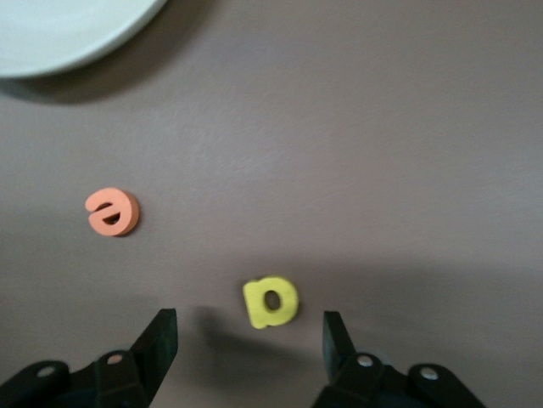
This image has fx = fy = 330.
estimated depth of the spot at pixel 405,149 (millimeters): 169
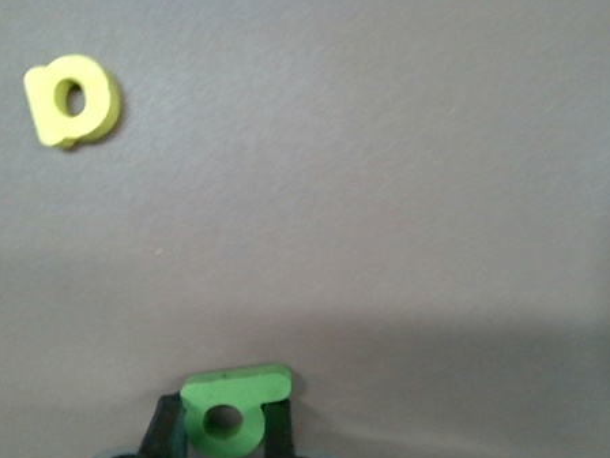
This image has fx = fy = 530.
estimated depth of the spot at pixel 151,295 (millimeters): 160
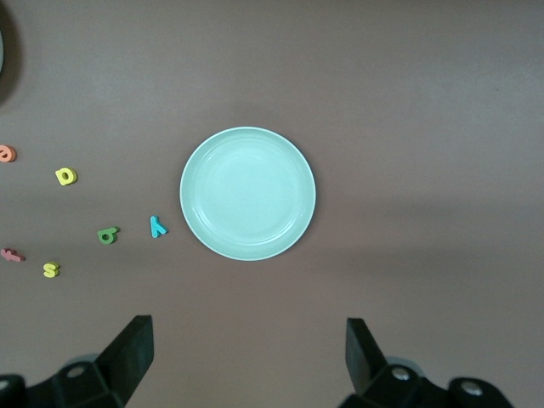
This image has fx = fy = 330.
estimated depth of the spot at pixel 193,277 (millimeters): 539
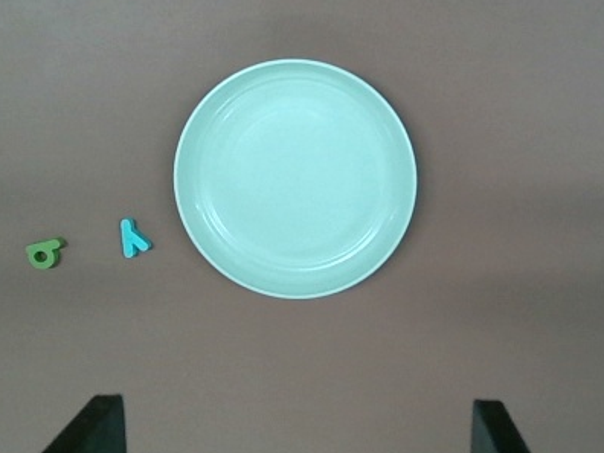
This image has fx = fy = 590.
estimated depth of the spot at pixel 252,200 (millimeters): 510
